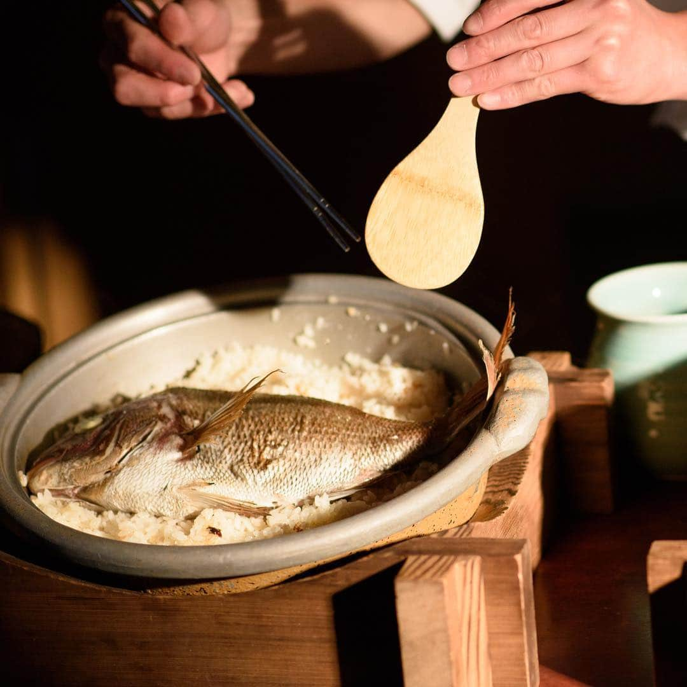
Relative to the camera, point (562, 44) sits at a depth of 66.1 cm.
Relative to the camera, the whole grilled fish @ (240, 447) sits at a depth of 70.5 cm.
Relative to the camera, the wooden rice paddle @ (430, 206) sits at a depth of 66.2 cm.
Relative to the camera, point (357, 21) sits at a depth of 99.6 cm.
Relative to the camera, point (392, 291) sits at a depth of 80.7 cm.
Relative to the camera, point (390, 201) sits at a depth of 66.5 cm.
